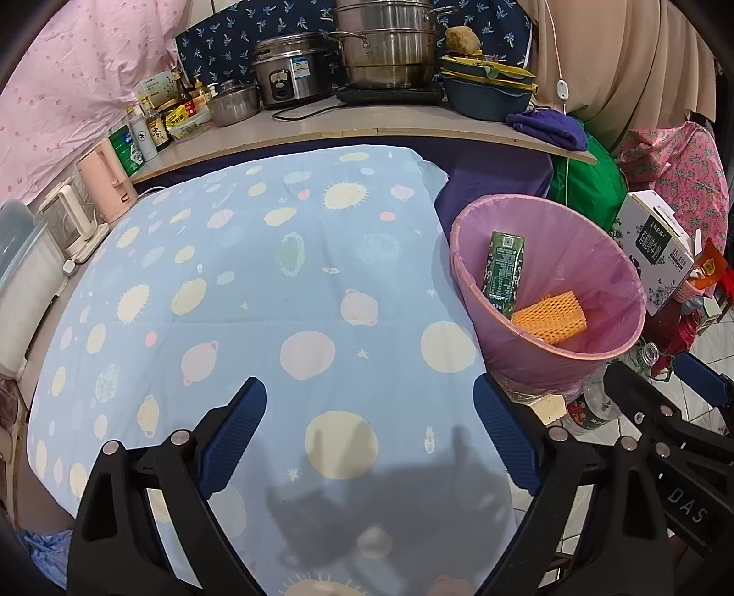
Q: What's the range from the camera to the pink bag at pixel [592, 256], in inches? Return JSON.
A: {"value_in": 11.4}
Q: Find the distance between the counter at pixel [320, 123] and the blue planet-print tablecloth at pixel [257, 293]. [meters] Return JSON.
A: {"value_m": 0.476}
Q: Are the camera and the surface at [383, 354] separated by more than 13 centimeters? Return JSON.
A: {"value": true}
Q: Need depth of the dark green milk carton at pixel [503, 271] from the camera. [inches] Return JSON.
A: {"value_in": 12.5}
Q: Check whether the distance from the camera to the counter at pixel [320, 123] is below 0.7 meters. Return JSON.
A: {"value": true}
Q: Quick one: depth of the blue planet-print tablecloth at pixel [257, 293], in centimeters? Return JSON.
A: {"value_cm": 27.9}
